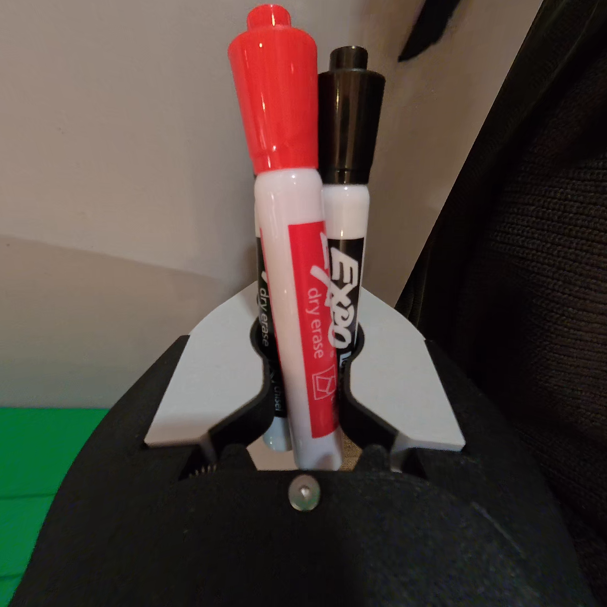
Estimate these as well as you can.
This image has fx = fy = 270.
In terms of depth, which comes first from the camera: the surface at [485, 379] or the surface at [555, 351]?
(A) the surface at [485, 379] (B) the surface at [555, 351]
B

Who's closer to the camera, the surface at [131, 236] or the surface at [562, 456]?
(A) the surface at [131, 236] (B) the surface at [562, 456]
A

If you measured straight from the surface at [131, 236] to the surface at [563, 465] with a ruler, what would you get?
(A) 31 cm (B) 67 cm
A

